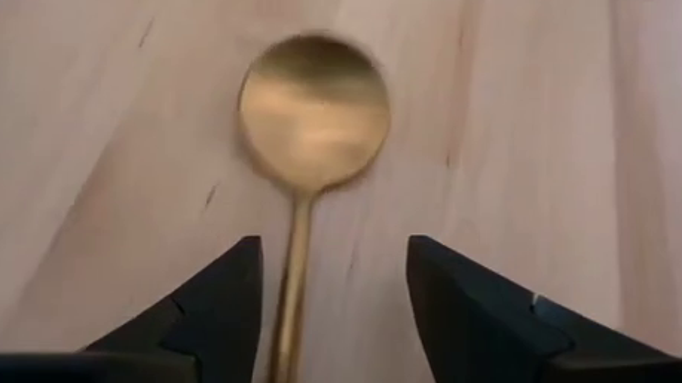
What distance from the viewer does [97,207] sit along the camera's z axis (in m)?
0.113

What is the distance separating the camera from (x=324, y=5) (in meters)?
0.156

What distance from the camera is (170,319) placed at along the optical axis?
2.56 inches

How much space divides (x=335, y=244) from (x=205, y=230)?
0.105 feet

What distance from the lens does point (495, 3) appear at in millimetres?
170

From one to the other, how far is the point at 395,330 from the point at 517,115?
77mm

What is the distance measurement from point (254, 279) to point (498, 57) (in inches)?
4.46

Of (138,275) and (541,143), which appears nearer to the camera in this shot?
(138,275)

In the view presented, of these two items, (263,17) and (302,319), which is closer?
(302,319)

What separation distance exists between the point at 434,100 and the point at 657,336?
0.271 ft

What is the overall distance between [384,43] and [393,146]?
0.038 metres

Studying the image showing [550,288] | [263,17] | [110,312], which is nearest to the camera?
[110,312]

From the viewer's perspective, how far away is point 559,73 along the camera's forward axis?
160mm

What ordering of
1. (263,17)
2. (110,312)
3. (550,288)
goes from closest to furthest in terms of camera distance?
(110,312) < (550,288) < (263,17)

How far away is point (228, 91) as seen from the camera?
0.134 m

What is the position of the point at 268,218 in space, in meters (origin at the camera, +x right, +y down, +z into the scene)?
(-0.018, 0.007, 0.120)

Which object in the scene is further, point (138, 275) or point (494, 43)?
point (494, 43)

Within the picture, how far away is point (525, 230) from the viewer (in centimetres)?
13.3

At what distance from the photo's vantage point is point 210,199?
0.120m

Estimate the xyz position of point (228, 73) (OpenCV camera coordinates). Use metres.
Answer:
(-0.033, -0.034, 0.137)

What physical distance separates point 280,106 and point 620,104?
0.111 meters

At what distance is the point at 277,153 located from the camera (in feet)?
0.391

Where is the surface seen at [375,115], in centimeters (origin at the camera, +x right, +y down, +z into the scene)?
(0.8, -1.9, 12.3)
